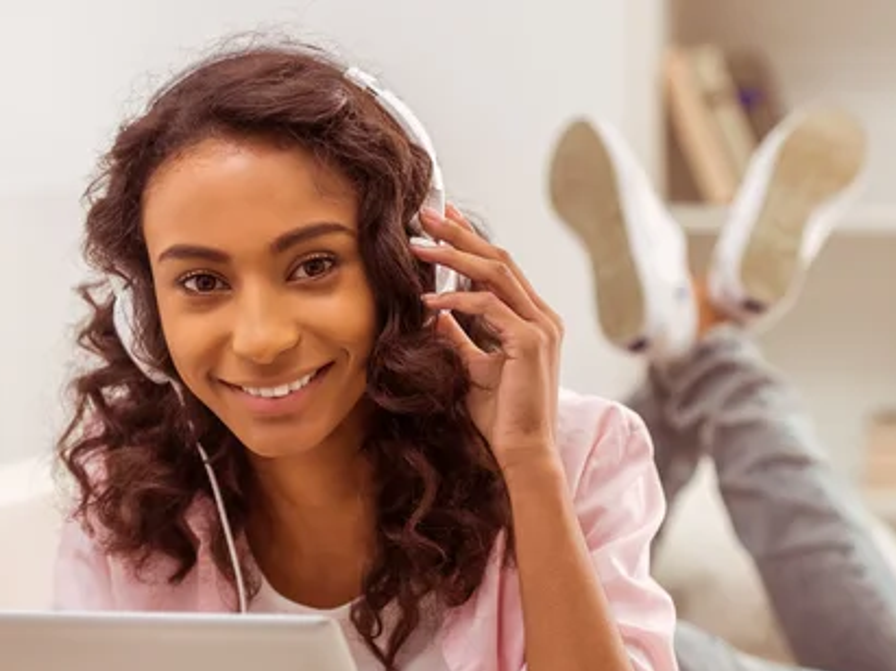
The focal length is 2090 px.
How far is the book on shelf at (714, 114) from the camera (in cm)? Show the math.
Edges: (717, 46), (717, 203)
Actual size ≈ 24.9 cm
Size in pixels = 203 - 46 = 157 px
Distance from the camera = focal length · actual size / size in pixels = 2090 · 24.9 / 157 = 331.5 cm
